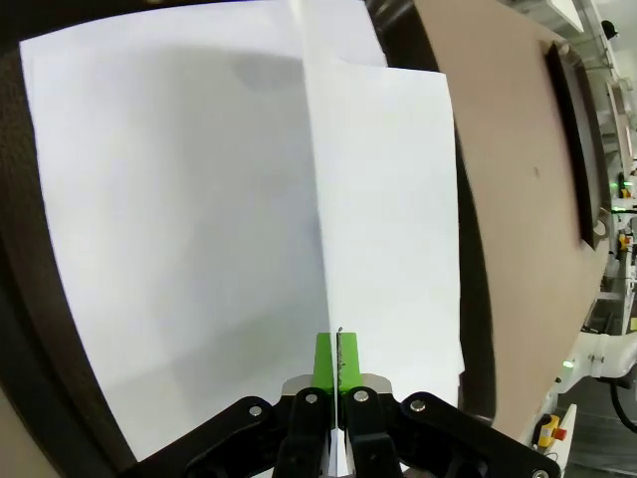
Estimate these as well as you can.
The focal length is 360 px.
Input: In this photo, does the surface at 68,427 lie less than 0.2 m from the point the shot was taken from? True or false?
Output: True
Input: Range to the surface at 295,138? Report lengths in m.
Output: 0.181 m
